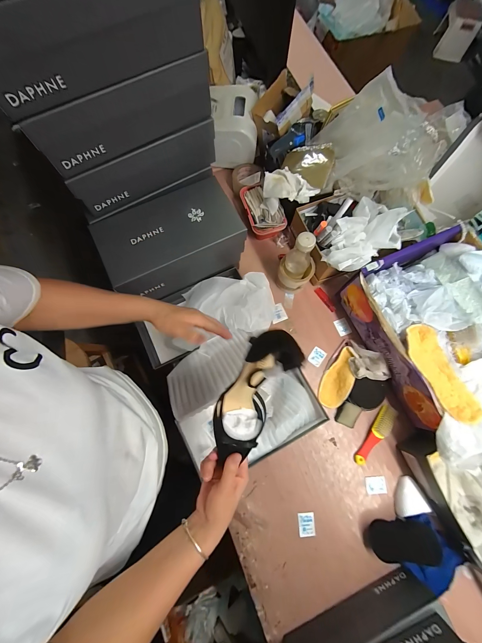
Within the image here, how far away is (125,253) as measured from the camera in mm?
497

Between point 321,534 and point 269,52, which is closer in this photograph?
point 321,534

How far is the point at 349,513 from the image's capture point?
553 mm

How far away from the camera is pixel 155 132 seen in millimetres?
424

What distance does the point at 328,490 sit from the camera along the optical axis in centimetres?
56.8

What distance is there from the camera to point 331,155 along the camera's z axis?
0.623m

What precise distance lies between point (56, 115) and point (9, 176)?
1727mm

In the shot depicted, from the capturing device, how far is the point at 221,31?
65.6 centimetres

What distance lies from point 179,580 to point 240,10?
4.488 feet

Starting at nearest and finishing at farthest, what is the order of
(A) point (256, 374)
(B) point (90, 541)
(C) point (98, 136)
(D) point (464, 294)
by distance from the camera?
(B) point (90, 541) < (A) point (256, 374) < (C) point (98, 136) < (D) point (464, 294)

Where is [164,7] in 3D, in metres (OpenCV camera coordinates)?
(-0.097, -0.400, 0.309)

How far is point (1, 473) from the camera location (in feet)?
0.613

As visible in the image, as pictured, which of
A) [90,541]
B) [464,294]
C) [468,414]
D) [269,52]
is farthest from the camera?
[269,52]

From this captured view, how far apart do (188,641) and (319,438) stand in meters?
0.762

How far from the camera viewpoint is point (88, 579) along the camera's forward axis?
0.759 ft

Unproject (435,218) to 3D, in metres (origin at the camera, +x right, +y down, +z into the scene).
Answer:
(0.499, -0.264, 0.623)

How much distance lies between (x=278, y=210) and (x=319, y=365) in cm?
43.9

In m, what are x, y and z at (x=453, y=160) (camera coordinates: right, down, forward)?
(0.517, -0.390, 0.588)

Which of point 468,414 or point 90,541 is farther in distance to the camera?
point 468,414

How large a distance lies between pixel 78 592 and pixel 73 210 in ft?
6.659

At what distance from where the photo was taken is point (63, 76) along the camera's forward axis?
0.310 meters

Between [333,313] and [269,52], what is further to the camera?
[269,52]

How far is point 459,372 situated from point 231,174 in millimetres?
819
